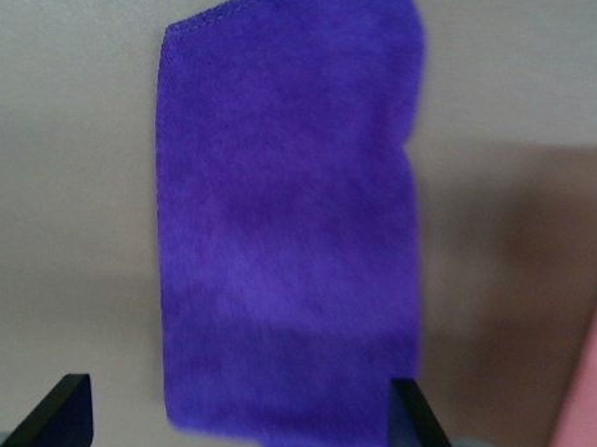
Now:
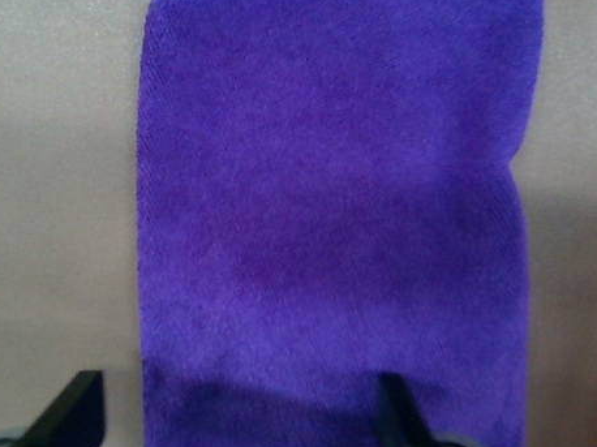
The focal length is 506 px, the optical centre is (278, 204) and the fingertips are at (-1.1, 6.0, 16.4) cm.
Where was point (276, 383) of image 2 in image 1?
[251, 288]
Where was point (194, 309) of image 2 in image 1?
[197, 242]
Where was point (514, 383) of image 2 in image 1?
[409, 287]
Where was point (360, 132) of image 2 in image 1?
[306, 121]
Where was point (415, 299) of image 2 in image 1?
[342, 231]
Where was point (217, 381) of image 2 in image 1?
[212, 290]
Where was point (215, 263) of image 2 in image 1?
[211, 210]
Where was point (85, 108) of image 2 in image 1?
[118, 105]
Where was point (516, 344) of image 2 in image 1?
[410, 261]
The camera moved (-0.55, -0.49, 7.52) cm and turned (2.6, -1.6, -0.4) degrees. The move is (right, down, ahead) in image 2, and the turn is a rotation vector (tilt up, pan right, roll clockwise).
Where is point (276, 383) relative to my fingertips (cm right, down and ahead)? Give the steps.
Same point in image 1: (251, 288)
Lens distortion: small
Without the rotation = (251, 288) rotated by (-2.6, 1.6, 0.4) degrees = (264, 312)
Disparity in y = 312 - 383 = -71 px
Pixels from centre = 312 - 204 = 108 px
Depth = (focal length * move down - pixels from centre * move ahead) / disparity = (506 * (-0.49) - 108 * 7.52) / (-71) = (-247.94 - 812.16) / (-71) = -1060.1 / (-71) = 14.9 cm
Right of the camera = (x - centre x) * depth / focal length = (276 - 278) * 14.9 / 506 = -0.1 cm
Down from the camera = (y - centre y) * depth / focal length = (383 - 204) * 14.9 / 506 = 5.3 cm
From the fingertips = (right, down, depth) - fingertips = (-0.1, 5.3, 14.9) - (-1.1, 6.0, 16.4) = (1.0, -0.7, -1.5) cm
Would the fingertips close on that exact spot? yes
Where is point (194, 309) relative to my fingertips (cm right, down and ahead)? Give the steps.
Same point in image 1: (197, 242)
Lens distortion: small
Without the rotation = (197, 242) rotated by (-2.6, 1.6, 0.4) degrees = (211, 264)
Disparity in y = 264 - 309 = -45 px
Pixels from centre = 264 - 204 = 60 px
Depth = (focal length * move down - pixels from centre * move ahead) / disparity = (506 * (-0.49) - 60 * 7.52) / (-45) = (-247.94 - 451.2) / (-45) = -699.14 / (-45) = 15.5 cm
Right of the camera = (x - centre x) * depth / focal length = (194 - 278) * 15.5 / 506 = -2.6 cm
Down from the camera = (y - centre y) * depth / focal length = (309 - 204) * 15.5 / 506 = 3.2 cm
From the fingertips = (right, down, depth) - fingertips = (-2.6, 3.2, 15.5) - (-1.1, 6.0, 16.4) = (-1.5, -2.8, -0.9) cm
Would the fingertips close on that exact spot? no
